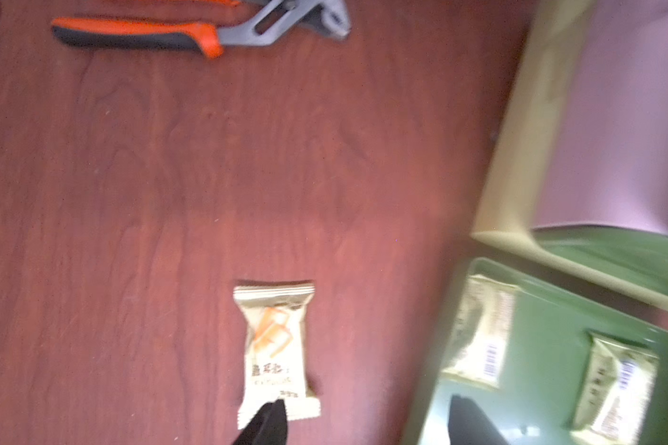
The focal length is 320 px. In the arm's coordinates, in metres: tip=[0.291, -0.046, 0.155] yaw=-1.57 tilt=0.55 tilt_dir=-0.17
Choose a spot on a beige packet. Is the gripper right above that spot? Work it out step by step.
Beige packet: at (622, 370)
Going straight down, the gripper lands at: (351, 309)
Gap right in the image: about 0.210 m
Gap up in the image: about -0.045 m
Image right, in the arm's axes = (cos(yaw), sin(yaw)) = (cos(-1.57), sin(-1.57)) = (0.001, -1.000)
Image up, in the arm's axes = (-sin(yaw), cos(yaw)) = (1.000, 0.001)
Move = gap right * image right + gap up * image up = 0.210 * (0.001, -1.000) + (-0.045) * (1.000, 0.001) = (-0.045, -0.210) m
New position = tip + move = (0.291, -0.046) + (-0.045, -0.210) = (0.246, -0.256) m
Distance to move = sqrt((-0.045)^2 + (-0.210)^2) = 0.215 m
Lined up (within 0.02 m)? 0.215 >= 0.02, so no
